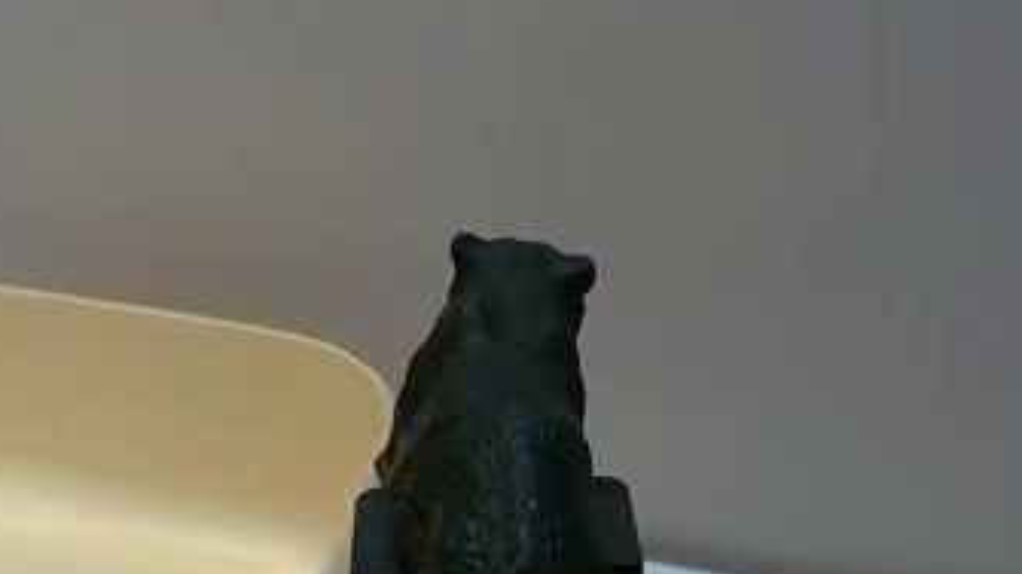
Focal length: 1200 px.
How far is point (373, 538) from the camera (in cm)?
15.6
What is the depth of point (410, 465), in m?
0.157
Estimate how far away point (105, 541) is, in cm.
40.9
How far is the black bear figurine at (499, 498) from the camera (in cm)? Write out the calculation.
Real size ≈ 2.5 cm
Edges: (391, 506), (585, 493)
Apparent size = √((585 - 391)² + (506 - 493)²) = 194 px
Distance from the camera = focal length × real size / apparent size = 1200 × 2.5 / 194 = 15.5 cm
